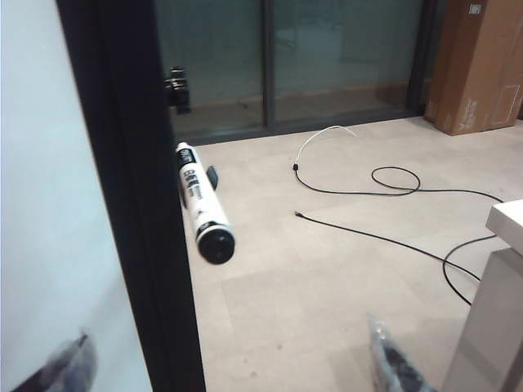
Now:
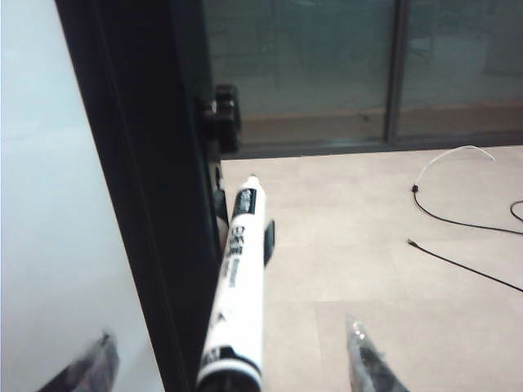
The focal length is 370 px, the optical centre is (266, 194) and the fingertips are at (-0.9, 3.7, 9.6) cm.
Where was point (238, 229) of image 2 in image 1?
[189, 171]
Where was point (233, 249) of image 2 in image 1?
[191, 182]
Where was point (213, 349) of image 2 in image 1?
[203, 224]
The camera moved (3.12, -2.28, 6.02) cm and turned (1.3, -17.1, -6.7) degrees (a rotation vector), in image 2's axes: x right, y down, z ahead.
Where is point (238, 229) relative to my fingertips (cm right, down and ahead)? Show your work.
Same point in image 1: (189, 171)
Lens distortion: small
Without the rotation = (189, 171) rotated by (-1.3, 17.1, 6.7) degrees = (303, 178)
Disparity in x = 303 - 238 = 65 px
Pixels from centre = 303 - 266 = 37 px
Depth = (focal length * move right - pixels from centre * move ahead) / disparity = (370 * 3.12 - 37 * 6.02) / 65 = (1154.4 - 222.74) / 65 = 931.66 / 65 = 14.3 cm
Right of the camera = (x - centre x) * depth / focal length = (238 - 266) * 14.3 / 370 = -1.1 cm
Down from the camera = (y - centre y) * depth / focal length = (229 - 194) * 14.3 / 370 = 1.4 cm
Offset = (right, down, depth) - fingertips = (-1.1, 1.4, 14.3) - (-0.9, 3.7, 9.6) = (-0.2, -2.3, 4.7) cm
Between the fingers? no
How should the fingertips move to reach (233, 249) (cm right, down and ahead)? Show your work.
Same point in image 1: (191, 182)
Lens distortion: small
Without the rotation = (191, 182) rotated by (-1.3, 17.1, 6.7) degrees = (304, 188)
Disparity in x = 304 - 233 = 71 px
Pixels from centre = 304 - 266 = 38 px
Depth = (focal length * move right - pixels from centre * move ahead) / disparity = (370 * 3.12 - 38 * 6.02) / 71 = (1154.4 - 228.76) / 71 = 925.64 / 71 = 13.0 cm
Right of the camera = (x - centre x) * depth / focal length = (233 - 266) * 13.0 / 370 = -1.2 cm
Down from the camera = (y - centre y) * depth / focal length = (249 - 194) * 13.0 / 370 = 1.9 cm
Offset = (right, down, depth) - fingertips = (-1.2, 1.9, 13.0) - (-0.9, 3.7, 9.6) = (-0.3, -1.8, 3.4) cm
Between the fingers? no
